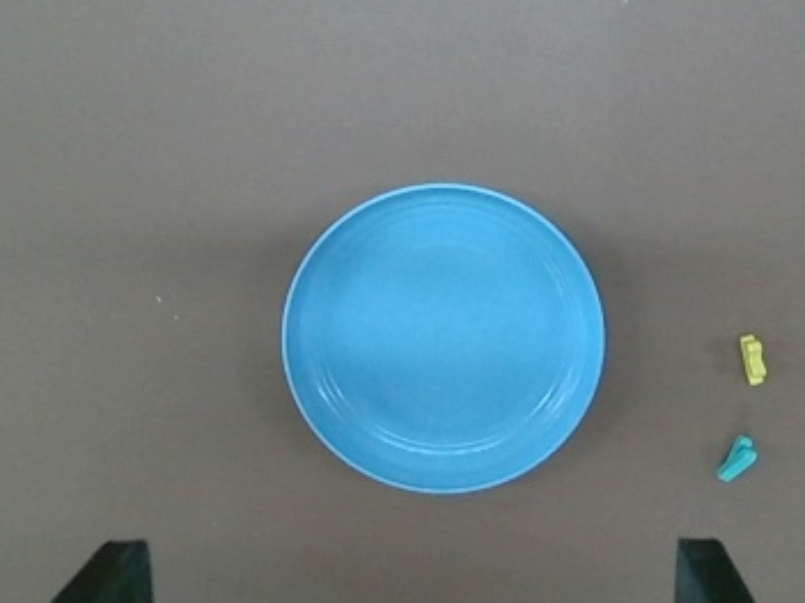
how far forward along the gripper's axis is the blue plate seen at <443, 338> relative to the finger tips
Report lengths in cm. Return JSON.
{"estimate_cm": 40.2}

